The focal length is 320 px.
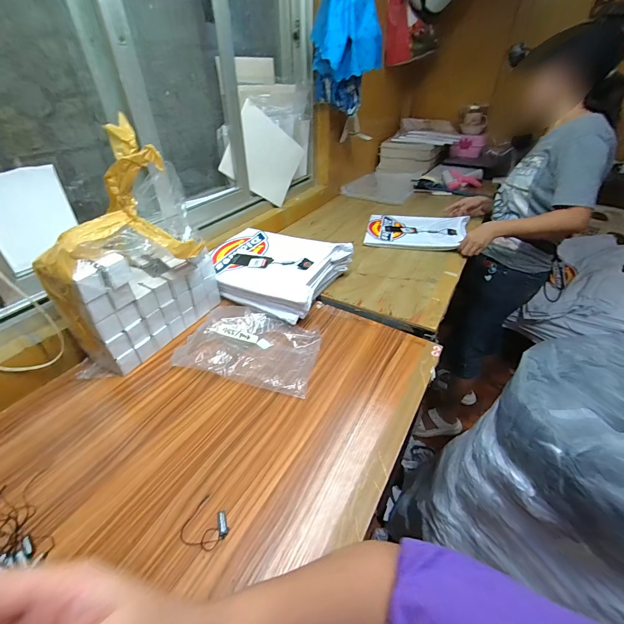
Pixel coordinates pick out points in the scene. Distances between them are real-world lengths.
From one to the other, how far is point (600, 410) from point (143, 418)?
2.907ft

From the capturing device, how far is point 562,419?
620 mm

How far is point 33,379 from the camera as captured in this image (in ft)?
1.96

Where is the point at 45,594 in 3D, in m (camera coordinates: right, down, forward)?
(-0.119, 0.126, 0.140)

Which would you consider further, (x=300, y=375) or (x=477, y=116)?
(x=477, y=116)

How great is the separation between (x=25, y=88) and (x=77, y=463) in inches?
29.51

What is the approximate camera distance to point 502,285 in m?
1.06

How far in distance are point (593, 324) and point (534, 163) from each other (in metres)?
0.86

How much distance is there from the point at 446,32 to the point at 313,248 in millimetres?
1627

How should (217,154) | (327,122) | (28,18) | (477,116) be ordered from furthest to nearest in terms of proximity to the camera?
(477,116)
(327,122)
(217,154)
(28,18)

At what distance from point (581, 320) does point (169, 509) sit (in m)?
1.68

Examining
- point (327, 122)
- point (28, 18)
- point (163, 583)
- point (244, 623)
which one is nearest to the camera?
point (244, 623)

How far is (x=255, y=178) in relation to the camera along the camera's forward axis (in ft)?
3.45

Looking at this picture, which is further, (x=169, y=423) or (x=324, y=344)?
(x=324, y=344)

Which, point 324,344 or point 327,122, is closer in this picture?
point 324,344

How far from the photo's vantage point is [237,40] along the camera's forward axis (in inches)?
38.52

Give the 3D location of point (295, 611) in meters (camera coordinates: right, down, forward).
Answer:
(-0.011, 0.196, 0.207)

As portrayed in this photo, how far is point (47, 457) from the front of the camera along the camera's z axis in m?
0.49

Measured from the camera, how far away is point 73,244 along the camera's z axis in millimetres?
476

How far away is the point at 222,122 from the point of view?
934 mm

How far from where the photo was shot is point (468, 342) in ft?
4.20

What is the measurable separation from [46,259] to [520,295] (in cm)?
126.7

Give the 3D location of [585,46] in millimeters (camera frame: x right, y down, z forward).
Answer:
(731, -710, 843)
